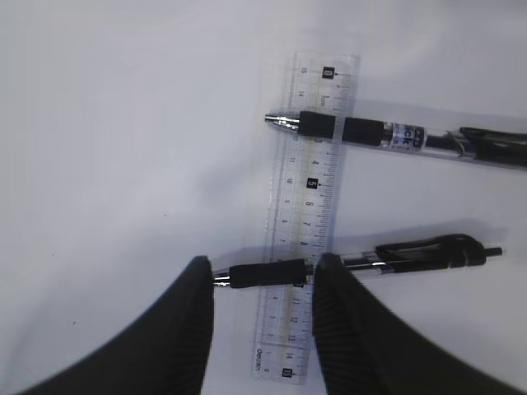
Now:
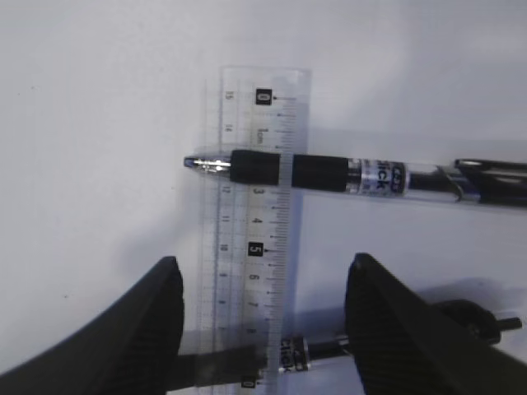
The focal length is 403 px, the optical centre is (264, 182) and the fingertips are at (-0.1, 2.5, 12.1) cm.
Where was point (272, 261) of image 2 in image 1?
[323, 192]
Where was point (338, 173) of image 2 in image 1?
[376, 131]
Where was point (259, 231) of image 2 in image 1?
[316, 170]
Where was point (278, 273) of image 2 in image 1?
[327, 202]
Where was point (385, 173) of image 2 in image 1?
[410, 132]
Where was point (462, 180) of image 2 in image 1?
[465, 142]
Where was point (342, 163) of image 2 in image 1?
[379, 125]
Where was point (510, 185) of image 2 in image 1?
[501, 148]
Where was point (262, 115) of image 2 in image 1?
[326, 86]
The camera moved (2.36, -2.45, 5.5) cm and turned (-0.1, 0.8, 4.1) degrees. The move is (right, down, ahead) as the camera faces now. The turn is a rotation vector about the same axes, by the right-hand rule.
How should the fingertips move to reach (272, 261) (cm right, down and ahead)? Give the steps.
Same point in image 1: (323, 192)
Lens distortion: small
With the camera's turn undone = (323, 192) rotated by (0.1, -0.8, -4.1) degrees = (318, 187)
Shift in y = 187 - 261 = -74 px
Pixels from centre = 187 - 182 = 5 px
Depth = (focal length * move down - pixels from centre * move ahead) / shift = (403 * (-2.45) - 5 * 5.5) / (-74) = (-987.35 - 27.5) / (-74) = -1014.85 / (-74) = 13.7 cm
Right of the camera = (x - centre x) * depth / focal length = (272 - 264) * 13.7 / 403 = 0.3 cm
Down from the camera = (y - centre y) * depth / focal length = (261 - 182) * 13.7 / 403 = 2.7 cm
From the fingertips = (right, down, depth) - fingertips = (0.3, 2.7, 13.7) - (-0.1, 2.5, 12.1) = (0.4, 0.2, 1.6) cm
Is that point where the fingertips would close? maybe
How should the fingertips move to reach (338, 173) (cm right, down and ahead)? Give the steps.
Same point in image 1: (376, 131)
Lens distortion: small
With the camera's turn undone = (376, 131) rotated by (0.1, -0.8, -4.1) degrees = (366, 123)
Shift in y = 123 - 173 = -50 px
Pixels from centre = 123 - 182 = -59 px
Depth = (focal length * move down - pixels from centre * move ahead) / shift = (403 * (-2.45) - (-59) * 5.5) / (-50) = (-987.35 - (-324.5)) / (-50) = -662.85 / (-50) = 13.3 cm
Right of the camera = (x - centre x) * depth / focal length = (338 - 264) * 13.3 / 403 = 2.4 cm
Down from the camera = (y - centre y) * depth / focal length = (173 - 182) * 13.3 / 403 = -0.3 cm
From the fingertips = (right, down, depth) - fingertips = (2.4, -0.3, 13.3) - (-0.1, 2.5, 12.1) = (2.5, -2.8, 1.2) cm
Is that point where the fingertips would close? no
